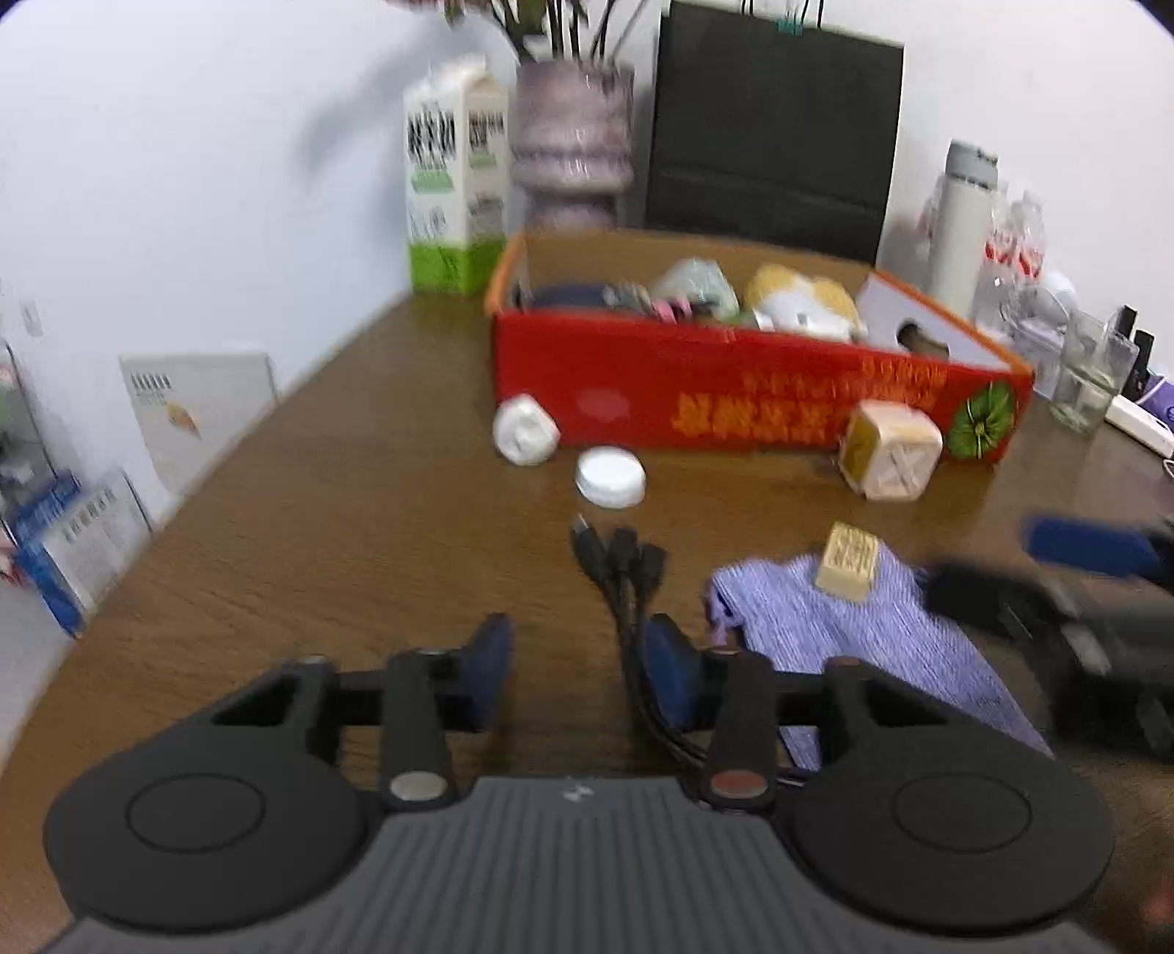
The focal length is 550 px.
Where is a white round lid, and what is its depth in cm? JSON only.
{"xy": [609, 475], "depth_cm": 24.0}
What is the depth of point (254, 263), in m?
0.678
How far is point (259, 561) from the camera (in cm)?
19.8
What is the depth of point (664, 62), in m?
0.412
